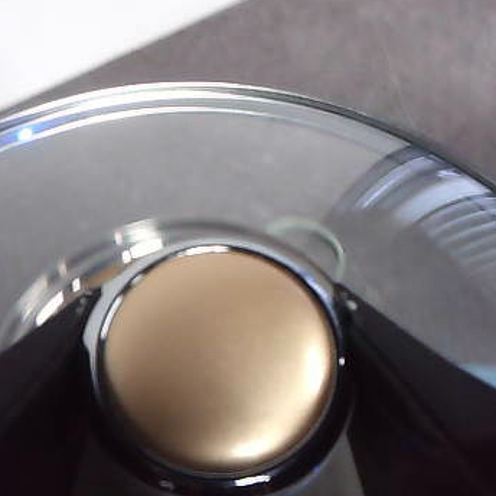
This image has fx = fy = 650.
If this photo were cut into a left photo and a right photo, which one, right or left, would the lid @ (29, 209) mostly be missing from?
right
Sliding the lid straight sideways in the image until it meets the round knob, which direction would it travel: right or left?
right
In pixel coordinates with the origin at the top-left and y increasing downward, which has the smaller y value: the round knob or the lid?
the lid
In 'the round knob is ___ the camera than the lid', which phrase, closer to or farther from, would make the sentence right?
closer to
